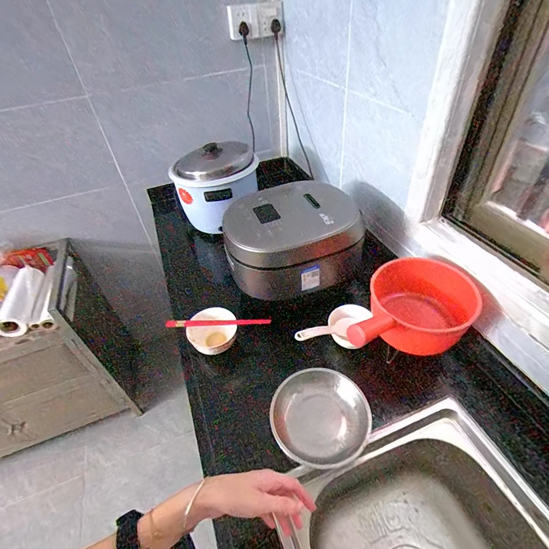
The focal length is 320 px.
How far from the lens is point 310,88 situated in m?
1.02

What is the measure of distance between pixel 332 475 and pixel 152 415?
1159 mm

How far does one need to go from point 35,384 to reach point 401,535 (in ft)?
4.07

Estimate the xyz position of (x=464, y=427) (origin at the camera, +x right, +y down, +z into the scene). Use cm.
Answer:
(35.3, 28.4, 59.4)

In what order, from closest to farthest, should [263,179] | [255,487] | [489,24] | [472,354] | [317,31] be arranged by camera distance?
[255,487]
[489,24]
[472,354]
[317,31]
[263,179]

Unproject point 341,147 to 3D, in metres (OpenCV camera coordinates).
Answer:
(0.204, -0.388, 0.978)

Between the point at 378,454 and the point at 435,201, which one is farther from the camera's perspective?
the point at 435,201

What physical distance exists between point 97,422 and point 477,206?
5.448 ft

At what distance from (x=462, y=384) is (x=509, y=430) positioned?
10.0 cm

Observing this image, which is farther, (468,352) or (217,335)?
(217,335)

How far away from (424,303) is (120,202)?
3.950 feet

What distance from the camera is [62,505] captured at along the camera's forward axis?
1.29 m

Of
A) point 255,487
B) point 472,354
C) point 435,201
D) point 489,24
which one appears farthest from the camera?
point 435,201

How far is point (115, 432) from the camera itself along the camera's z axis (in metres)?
1.43

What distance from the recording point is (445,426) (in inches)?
23.75

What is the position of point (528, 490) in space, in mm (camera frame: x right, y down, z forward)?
(420, 358, 530)

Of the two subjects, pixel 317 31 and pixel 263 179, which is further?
pixel 263 179

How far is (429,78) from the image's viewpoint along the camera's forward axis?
1.985 feet

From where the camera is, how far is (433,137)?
0.63 metres

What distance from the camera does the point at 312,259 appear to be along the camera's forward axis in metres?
0.68

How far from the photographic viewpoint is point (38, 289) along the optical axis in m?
1.19

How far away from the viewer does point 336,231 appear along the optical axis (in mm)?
673

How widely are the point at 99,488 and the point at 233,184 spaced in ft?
4.42
